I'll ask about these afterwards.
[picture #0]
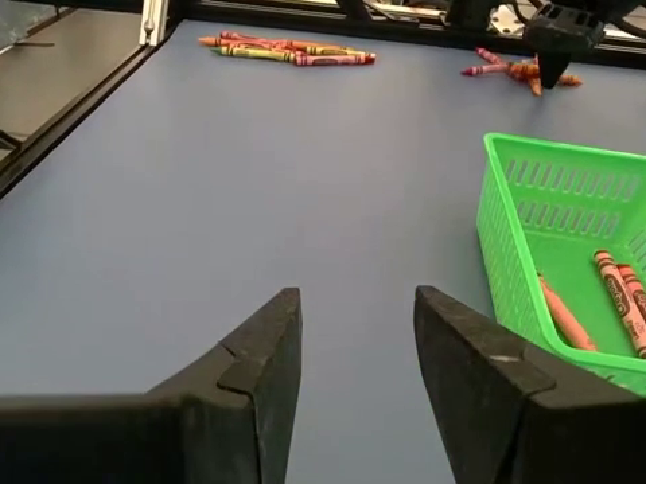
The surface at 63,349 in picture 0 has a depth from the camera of 0.185 m.
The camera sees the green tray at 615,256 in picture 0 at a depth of 0.262 m.
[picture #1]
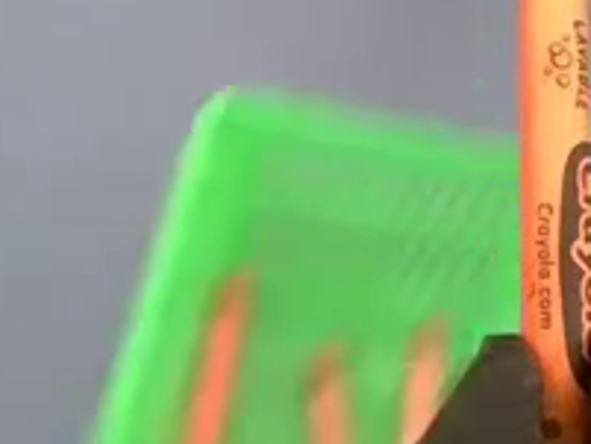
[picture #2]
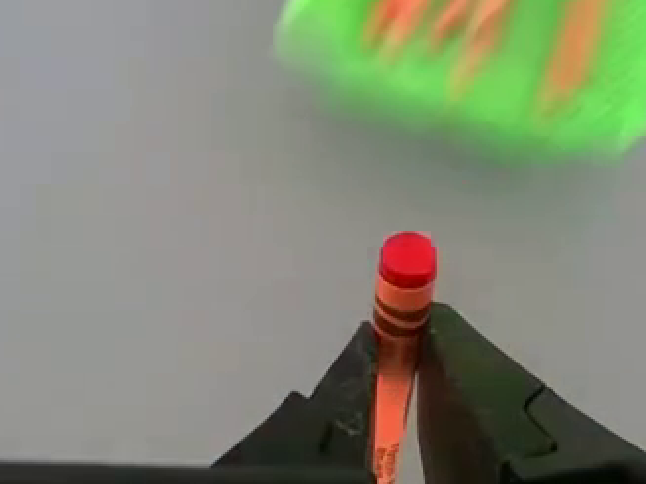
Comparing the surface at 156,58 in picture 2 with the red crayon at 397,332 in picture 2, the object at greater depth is the surface at 156,58 in picture 2.
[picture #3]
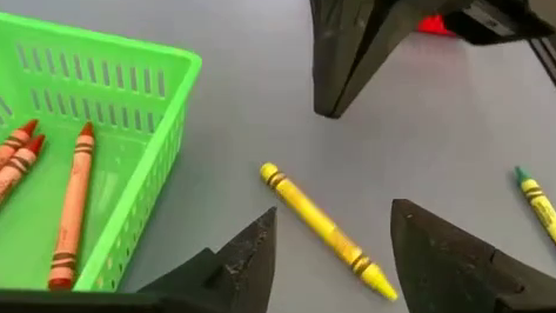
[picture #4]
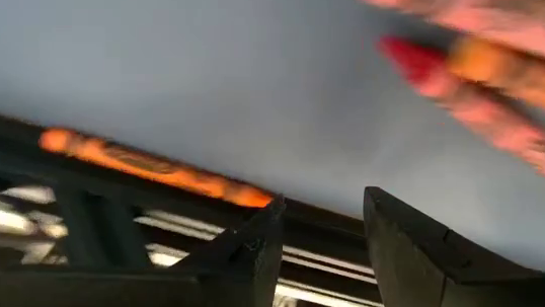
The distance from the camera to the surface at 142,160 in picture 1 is 0.337 m.
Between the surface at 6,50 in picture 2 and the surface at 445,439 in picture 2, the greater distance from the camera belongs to the surface at 6,50 in picture 2.
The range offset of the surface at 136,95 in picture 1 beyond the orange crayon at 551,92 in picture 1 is 0.247 m.
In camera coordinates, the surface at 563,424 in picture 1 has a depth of 0.097 m.
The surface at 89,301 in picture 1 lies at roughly 0.300 m from the camera.
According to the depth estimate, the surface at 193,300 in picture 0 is 0.212 m from the camera.
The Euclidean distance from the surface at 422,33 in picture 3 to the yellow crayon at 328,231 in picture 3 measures 0.230 m.
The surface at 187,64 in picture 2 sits 0.244 m from the camera.
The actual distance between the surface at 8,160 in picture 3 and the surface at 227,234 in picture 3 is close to 0.110 m.
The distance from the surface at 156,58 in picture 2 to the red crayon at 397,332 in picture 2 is 0.188 m.
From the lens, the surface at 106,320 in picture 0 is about 0.199 m away.
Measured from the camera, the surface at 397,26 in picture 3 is 0.162 m away.
